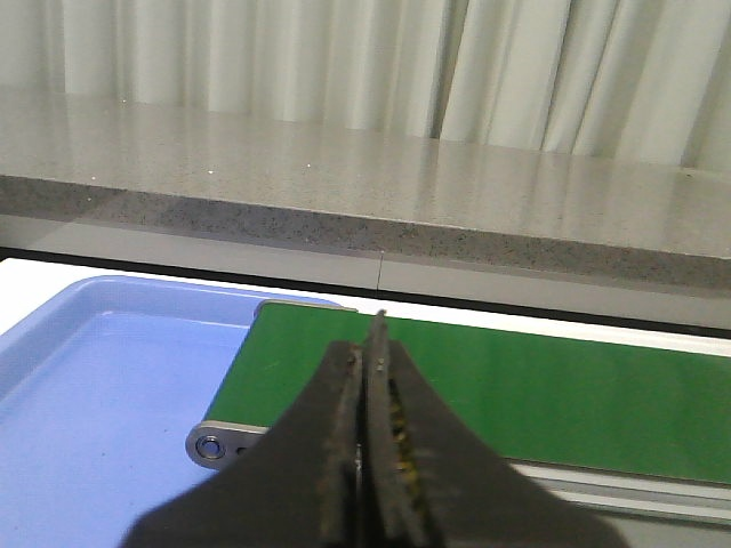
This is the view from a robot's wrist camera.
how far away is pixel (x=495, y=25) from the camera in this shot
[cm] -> 111.4 centimetres
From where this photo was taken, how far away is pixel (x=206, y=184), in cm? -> 64.4 centimetres
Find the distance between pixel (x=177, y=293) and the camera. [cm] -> 52.7 centimetres
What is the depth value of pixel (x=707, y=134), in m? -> 1.170 metres
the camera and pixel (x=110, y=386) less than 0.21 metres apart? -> no
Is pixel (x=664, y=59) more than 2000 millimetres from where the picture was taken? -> no
